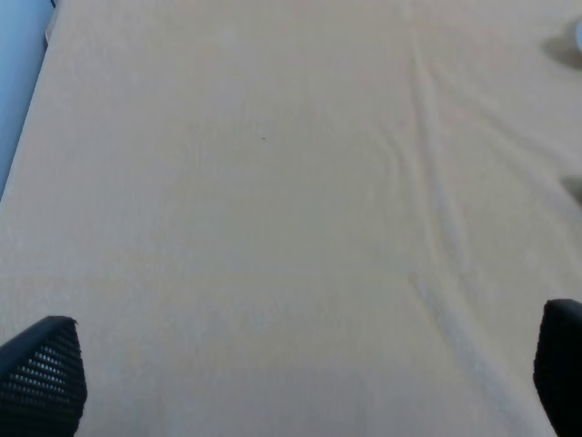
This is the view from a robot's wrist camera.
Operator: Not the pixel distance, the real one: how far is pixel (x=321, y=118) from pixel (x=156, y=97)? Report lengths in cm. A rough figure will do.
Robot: 16 cm
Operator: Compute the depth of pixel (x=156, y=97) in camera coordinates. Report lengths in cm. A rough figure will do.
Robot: 52 cm
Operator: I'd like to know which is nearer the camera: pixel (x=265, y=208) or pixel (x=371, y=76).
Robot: Pixel (x=265, y=208)
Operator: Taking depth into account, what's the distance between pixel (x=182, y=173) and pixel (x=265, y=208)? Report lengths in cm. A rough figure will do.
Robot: 8 cm
